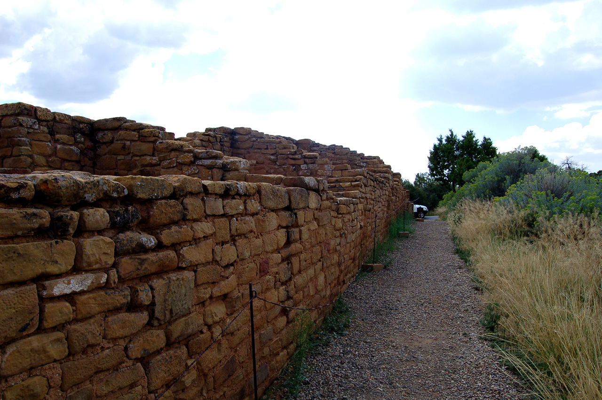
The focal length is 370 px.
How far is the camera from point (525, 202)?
933 centimetres

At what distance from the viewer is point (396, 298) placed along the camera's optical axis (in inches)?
250

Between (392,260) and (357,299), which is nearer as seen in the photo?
(357,299)

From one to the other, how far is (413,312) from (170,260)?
4.37 meters

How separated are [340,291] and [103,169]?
4420 millimetres

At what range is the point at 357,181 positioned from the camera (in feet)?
29.5

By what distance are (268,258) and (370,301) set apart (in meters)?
3.07

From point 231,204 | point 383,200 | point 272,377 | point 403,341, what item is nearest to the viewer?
point 231,204

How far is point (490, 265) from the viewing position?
20.8 feet

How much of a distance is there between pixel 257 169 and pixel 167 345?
7.31 m

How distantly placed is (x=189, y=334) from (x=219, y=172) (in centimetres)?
341

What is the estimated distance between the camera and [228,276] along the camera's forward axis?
122 inches

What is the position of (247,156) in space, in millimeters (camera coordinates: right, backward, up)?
(-1390, -9617, 1129)

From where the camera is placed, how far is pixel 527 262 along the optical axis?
5.48m

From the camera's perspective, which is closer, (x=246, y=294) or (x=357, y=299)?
(x=246, y=294)

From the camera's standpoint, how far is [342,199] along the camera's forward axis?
21.2 feet

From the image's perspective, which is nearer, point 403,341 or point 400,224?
point 403,341

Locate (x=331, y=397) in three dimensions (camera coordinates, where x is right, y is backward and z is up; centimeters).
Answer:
(29, -352, -187)

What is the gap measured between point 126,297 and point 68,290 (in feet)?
1.10

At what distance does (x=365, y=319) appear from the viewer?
18.0 feet

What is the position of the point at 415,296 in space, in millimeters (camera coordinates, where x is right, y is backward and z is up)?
(1985, -6430, -1673)

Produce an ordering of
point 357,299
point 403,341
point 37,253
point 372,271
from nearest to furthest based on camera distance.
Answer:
1. point 37,253
2. point 403,341
3. point 357,299
4. point 372,271

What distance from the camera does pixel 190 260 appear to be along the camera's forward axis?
2646mm
